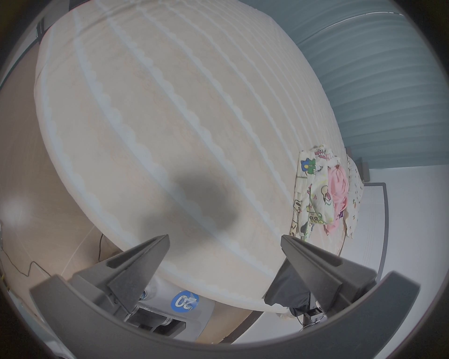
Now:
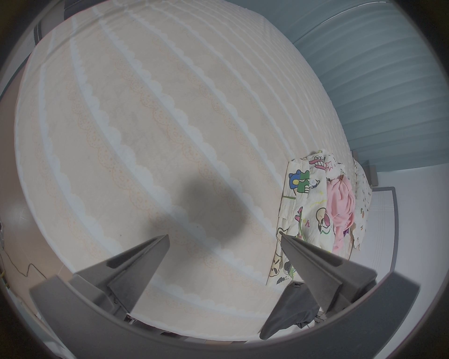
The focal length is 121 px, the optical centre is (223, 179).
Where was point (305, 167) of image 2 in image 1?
[312, 156]
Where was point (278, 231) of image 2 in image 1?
[295, 202]
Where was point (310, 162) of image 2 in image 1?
[315, 153]
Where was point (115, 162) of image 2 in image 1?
[197, 139]
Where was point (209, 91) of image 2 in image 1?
[251, 94]
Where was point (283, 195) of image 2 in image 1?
[297, 176]
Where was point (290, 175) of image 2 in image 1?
[302, 162]
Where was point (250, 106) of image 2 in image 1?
[276, 108]
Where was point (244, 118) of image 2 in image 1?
[273, 117]
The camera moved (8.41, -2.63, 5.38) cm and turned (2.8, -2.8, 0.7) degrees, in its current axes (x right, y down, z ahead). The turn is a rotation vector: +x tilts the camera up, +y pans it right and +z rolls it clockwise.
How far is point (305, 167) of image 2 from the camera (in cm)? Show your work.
Match in image 1: (312, 156)
Lens distortion: too large to triangulate
Estimated depth ≈ 20.4 cm
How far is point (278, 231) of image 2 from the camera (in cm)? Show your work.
Match in image 1: (295, 202)
Lens distortion: too large to triangulate
Estimated depth ≈ 19.0 cm
